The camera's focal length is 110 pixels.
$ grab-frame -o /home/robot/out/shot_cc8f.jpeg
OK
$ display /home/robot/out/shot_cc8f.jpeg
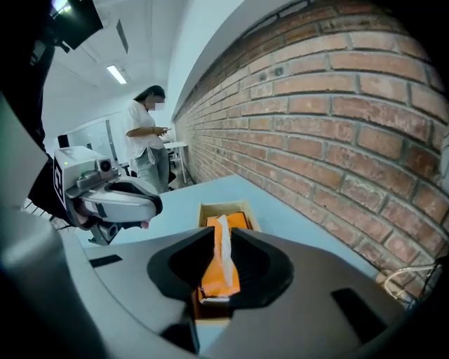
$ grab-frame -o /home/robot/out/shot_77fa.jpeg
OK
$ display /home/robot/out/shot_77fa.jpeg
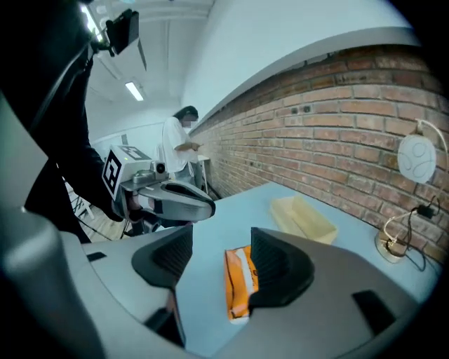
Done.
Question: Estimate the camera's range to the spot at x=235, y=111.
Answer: ~945 millimeters

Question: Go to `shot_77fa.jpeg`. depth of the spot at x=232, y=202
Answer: ~544 millimeters

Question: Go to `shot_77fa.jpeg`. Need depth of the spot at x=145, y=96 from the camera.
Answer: ~2781 millimeters

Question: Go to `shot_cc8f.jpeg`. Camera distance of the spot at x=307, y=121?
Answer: ~223 millimeters

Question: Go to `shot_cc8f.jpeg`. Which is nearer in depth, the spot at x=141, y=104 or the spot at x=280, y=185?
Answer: the spot at x=280, y=185

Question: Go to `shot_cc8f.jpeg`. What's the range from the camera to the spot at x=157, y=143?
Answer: ~858 millimeters

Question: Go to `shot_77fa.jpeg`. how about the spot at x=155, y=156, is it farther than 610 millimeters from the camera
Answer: yes

